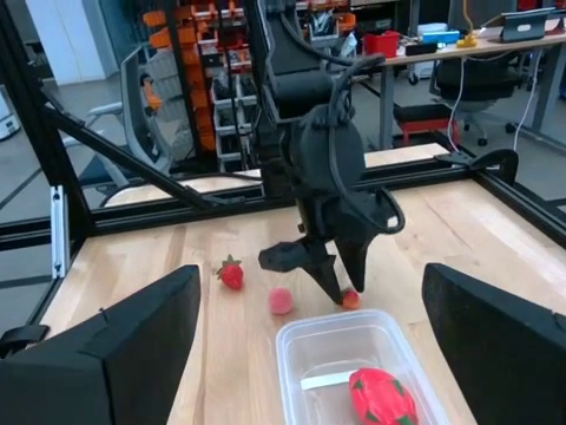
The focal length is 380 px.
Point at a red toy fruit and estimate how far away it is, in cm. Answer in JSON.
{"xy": [381, 397], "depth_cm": 31.5}
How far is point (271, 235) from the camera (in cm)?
62.4
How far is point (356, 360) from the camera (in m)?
0.40
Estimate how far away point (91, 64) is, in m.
5.07
